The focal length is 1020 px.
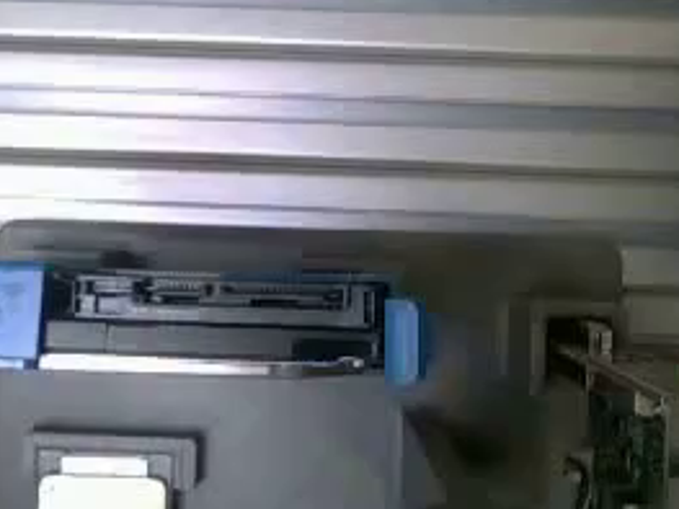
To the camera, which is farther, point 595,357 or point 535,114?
point 535,114

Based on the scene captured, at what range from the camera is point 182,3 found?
0.357 meters

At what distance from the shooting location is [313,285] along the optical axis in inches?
7.96

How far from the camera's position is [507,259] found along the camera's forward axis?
35.4 cm

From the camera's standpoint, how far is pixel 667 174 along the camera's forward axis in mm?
360

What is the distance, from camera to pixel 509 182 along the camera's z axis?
1.180 ft

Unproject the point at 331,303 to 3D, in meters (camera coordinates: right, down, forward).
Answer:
(-0.002, 0.009, 0.201)

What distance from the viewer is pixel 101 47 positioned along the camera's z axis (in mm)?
357

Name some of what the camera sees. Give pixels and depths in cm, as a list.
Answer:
- gpu (618, 463): 30.1 cm

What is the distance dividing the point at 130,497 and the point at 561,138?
0.628 ft

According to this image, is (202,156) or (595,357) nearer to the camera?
(595,357)

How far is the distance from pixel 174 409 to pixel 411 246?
99 millimetres

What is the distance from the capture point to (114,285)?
20.1cm

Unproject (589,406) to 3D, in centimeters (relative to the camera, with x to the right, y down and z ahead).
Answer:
(7.8, 4.7, 32.2)

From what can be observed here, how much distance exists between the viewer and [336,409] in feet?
1.155

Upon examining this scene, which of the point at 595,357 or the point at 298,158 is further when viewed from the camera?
the point at 298,158

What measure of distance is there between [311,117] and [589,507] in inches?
6.22

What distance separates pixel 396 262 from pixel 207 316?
159 millimetres
